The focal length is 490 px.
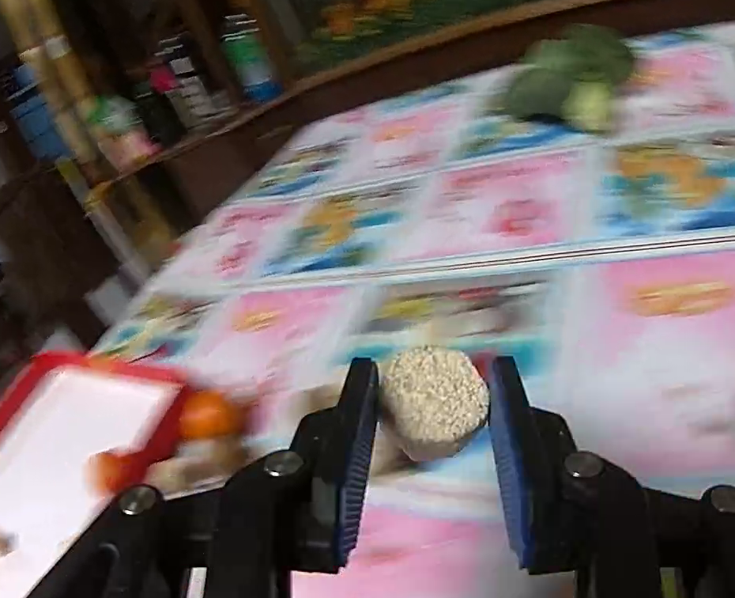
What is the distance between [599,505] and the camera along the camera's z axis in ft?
0.219

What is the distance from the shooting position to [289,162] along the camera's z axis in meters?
0.628

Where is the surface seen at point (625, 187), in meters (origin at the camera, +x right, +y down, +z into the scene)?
(0.169, -0.071, 0.282)

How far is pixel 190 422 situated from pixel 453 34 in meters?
1.183

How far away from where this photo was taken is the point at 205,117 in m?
1.744

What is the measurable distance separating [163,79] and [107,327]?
3.658 ft

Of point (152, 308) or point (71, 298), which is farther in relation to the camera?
point (71, 298)

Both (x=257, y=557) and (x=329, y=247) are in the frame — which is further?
(x=329, y=247)

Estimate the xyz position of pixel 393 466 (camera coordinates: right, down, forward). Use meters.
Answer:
(0.010, 0.073, 0.205)

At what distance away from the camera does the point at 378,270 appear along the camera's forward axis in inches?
13.31

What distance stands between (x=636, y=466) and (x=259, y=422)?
0.201m

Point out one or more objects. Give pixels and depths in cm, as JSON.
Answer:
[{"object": "patterned tablecloth", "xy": [711, 364], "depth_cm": 16.6}]

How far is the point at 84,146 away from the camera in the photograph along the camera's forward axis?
6.646 feet

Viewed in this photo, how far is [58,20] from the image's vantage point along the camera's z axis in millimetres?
1589

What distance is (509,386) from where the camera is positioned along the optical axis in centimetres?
10.5

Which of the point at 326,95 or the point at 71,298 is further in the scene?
the point at 326,95

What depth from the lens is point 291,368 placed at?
0.986ft

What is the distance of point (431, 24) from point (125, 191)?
1.609m
